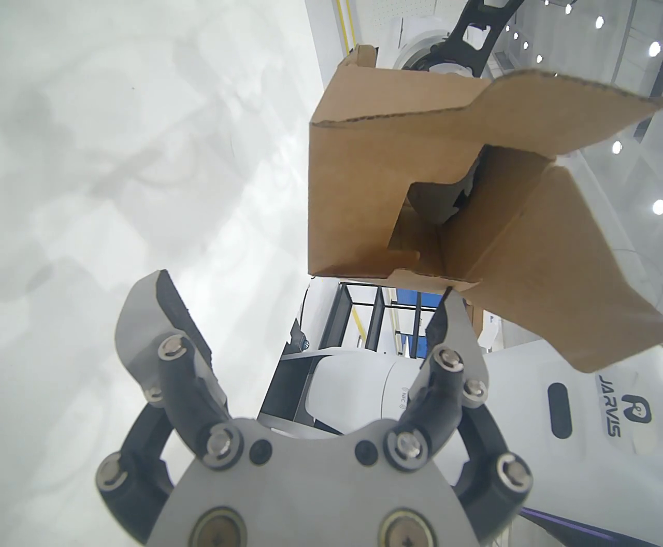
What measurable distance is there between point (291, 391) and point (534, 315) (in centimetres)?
70.6

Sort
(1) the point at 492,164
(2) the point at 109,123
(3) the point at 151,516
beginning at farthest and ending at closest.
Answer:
(2) the point at 109,123 → (1) the point at 492,164 → (3) the point at 151,516

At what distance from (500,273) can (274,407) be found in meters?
0.750

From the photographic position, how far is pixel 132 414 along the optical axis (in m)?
0.200

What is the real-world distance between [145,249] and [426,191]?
218mm

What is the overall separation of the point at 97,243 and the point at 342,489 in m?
0.216

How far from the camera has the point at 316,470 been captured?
0.172 ft

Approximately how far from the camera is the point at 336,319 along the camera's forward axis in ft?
7.285

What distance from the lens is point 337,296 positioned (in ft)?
7.579

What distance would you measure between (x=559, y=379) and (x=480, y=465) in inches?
14.89

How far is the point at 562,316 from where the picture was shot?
85 mm

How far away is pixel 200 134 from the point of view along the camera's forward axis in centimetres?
24.6

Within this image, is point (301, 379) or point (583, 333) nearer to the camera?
point (583, 333)

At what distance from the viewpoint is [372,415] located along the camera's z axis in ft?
1.506

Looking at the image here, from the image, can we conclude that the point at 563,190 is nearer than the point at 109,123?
Yes

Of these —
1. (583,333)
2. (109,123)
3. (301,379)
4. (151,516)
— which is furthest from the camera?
(301,379)

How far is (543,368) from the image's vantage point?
1.093 feet

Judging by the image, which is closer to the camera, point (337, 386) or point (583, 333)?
point (583, 333)

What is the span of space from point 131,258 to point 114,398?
11.2cm

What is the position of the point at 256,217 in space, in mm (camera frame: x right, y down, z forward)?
(-84, -84, 345)

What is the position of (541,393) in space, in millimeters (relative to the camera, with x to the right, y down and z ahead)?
(305, 157, 316)

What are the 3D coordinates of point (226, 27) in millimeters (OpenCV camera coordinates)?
(-102, -282, 260)

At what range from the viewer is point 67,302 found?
0.156m
